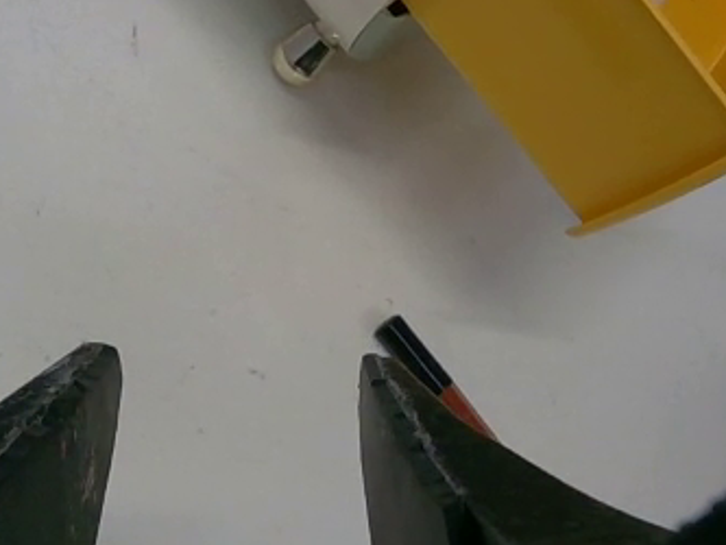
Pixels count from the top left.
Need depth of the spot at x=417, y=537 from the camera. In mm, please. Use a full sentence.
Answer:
The camera sees the spot at x=417, y=537 at a depth of 91 millimeters.
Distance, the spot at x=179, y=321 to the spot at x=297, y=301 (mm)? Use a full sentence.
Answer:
The spot at x=179, y=321 and the spot at x=297, y=301 are 55 millimeters apart.
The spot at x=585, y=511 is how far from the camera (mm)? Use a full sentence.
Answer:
The camera sees the spot at x=585, y=511 at a depth of 82 millimeters.
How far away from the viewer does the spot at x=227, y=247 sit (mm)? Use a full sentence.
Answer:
From the lens, the spot at x=227, y=247 is about 351 millimeters away.
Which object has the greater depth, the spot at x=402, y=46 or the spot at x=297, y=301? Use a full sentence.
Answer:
From the camera's viewpoint, the farther of the spot at x=402, y=46 and the spot at x=297, y=301 is the spot at x=402, y=46.
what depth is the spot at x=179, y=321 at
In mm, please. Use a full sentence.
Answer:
The distance from the camera to the spot at x=179, y=321 is 329 millimeters.
